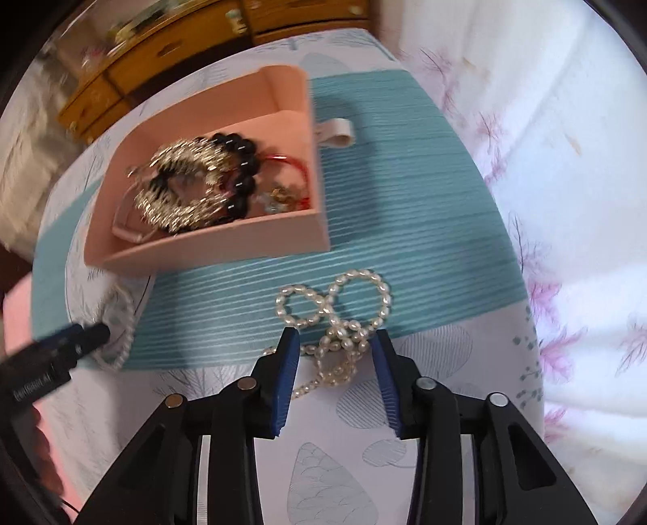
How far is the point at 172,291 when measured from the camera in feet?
0.467

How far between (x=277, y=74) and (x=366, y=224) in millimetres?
135

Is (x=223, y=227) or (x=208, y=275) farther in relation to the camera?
(x=208, y=275)

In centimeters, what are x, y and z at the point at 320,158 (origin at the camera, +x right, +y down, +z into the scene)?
(-0.9, -7.9, 15.0)

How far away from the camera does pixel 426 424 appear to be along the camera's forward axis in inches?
2.45

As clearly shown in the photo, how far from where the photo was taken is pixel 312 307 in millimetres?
132

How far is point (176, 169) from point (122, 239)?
0.222ft

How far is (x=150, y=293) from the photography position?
0.144 metres

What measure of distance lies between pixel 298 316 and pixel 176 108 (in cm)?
19.3

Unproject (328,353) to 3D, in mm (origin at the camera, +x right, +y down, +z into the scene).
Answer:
(-3, 40, 126)

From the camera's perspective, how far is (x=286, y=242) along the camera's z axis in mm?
123

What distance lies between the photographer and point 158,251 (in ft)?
0.374

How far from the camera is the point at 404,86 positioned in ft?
0.539

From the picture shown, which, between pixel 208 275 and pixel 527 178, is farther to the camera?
pixel 527 178

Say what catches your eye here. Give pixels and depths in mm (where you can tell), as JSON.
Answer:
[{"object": "tangled small-pearl strand", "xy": [338, 323]}, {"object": "pink tray", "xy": [227, 250], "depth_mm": 126}, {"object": "tablecloth", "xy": [425, 242], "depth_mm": 134}]

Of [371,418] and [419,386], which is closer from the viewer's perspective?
[419,386]

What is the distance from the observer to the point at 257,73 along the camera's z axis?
13.0 cm

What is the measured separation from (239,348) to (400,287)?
0.317 ft
